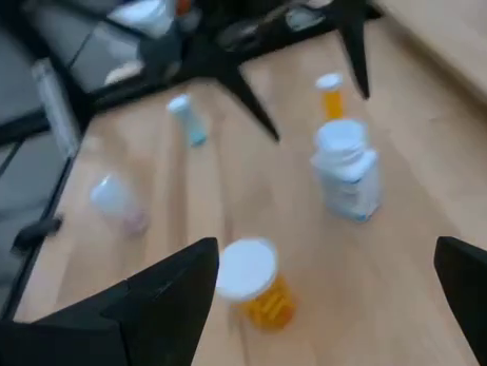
<question>Moving from the white cap at (248, 259) to the white bottle at (345, 161), does the horizontal pixel coordinate increase?</question>
<answer>yes</answer>
<question>If a cursor moved straight across the picture from right to left, would it pass the white cap at (248, 259) before the white bottle at (345, 161)?</question>
<answer>no</answer>
<question>If you swept your eyes up from the bottom edge of the picture, which of the white bottle at (345, 161) or the white cap at (248, 259) would you come to first?</question>
<answer>the white cap</answer>
